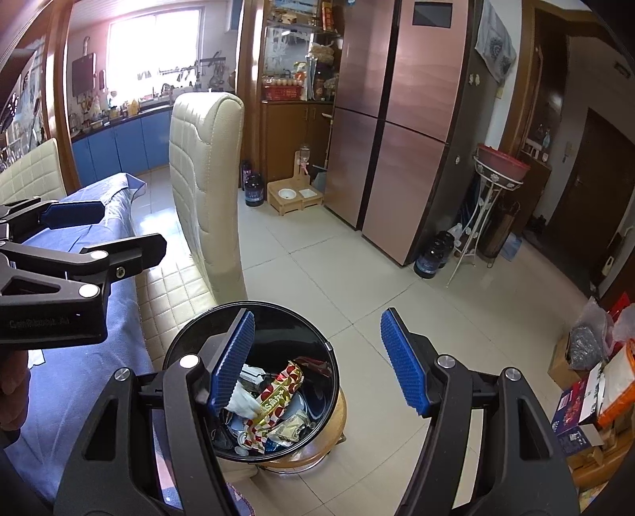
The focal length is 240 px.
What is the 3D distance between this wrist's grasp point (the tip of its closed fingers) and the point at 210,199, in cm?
24.5

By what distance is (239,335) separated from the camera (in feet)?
0.319

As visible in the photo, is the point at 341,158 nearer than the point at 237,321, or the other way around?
the point at 237,321

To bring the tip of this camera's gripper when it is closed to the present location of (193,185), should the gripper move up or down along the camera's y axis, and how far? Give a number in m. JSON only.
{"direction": "up", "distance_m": 0.163}

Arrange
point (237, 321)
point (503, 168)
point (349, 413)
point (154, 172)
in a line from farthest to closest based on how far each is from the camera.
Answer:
point (154, 172), point (503, 168), point (349, 413), point (237, 321)

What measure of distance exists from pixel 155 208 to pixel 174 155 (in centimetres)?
172.0

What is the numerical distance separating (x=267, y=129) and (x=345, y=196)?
73.7 cm

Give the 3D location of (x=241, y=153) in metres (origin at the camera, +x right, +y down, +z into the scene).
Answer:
(-0.642, -0.868, 1.901)

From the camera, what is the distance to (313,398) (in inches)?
15.78

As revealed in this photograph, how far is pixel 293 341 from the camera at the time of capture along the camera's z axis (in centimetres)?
35.2

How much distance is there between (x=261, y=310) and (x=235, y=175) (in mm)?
193

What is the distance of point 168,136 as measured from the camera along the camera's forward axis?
2.350 m

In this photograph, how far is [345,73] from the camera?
1217 millimetres

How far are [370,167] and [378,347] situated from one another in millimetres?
1004

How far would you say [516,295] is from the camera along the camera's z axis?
1339 mm

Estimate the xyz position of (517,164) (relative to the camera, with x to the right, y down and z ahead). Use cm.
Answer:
(99.6, -45.1, 84.6)

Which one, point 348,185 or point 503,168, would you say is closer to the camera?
point 503,168

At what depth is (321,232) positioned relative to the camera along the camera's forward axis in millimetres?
1665

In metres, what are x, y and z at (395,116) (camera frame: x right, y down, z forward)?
(0.411, -0.723, 1.083)

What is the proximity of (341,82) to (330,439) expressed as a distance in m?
1.721

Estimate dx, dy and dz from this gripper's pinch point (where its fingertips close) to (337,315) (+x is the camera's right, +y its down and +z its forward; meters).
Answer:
(0.100, 0.255, 1.030)

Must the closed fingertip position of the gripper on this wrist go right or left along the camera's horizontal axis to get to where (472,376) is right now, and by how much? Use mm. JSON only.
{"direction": "right", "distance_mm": 55}

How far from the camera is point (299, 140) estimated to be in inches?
68.68

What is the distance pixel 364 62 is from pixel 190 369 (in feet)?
5.081

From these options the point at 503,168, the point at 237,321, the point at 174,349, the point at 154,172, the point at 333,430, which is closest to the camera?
the point at 237,321

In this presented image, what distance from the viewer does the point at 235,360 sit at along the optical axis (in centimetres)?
8.7

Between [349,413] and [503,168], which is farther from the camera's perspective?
[503,168]
